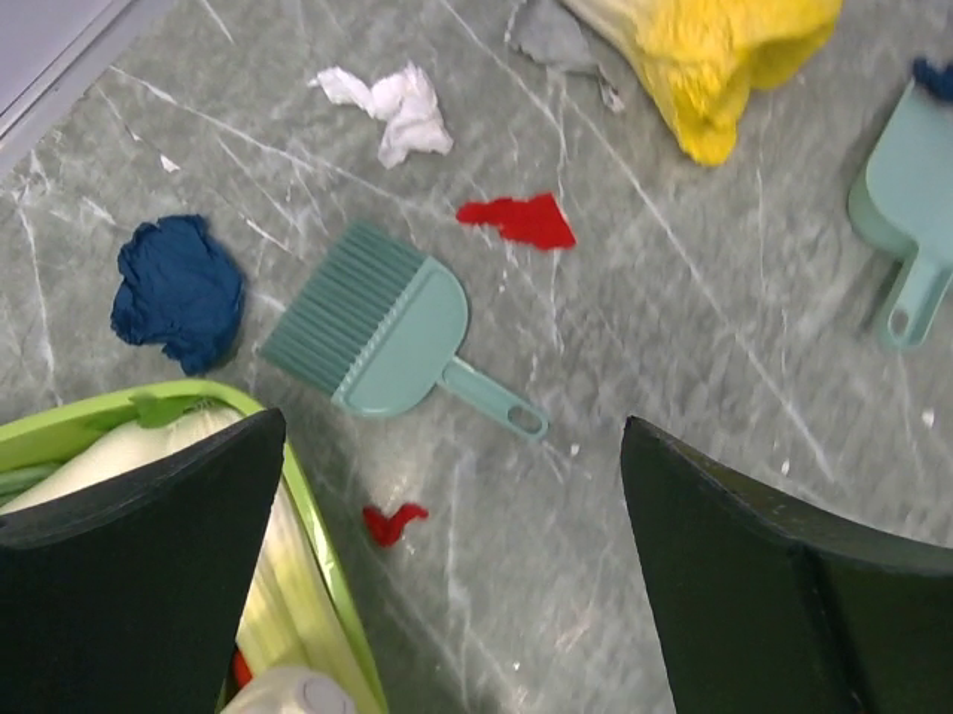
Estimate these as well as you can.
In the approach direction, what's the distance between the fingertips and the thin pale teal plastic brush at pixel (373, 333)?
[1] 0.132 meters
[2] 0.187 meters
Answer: 2
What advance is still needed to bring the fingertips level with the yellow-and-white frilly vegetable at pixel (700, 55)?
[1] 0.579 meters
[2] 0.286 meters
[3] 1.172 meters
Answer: 2
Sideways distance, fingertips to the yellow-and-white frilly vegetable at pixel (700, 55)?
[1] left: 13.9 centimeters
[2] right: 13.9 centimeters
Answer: 2
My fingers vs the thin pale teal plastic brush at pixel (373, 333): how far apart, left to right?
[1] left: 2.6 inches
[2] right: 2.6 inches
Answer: 1
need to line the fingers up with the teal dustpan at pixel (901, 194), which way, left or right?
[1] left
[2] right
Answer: 2
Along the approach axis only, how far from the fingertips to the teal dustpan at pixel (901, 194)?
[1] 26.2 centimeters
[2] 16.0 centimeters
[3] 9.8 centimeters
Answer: 1
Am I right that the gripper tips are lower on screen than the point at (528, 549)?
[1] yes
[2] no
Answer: 2
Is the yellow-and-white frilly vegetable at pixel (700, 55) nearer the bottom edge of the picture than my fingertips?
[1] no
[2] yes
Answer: 1
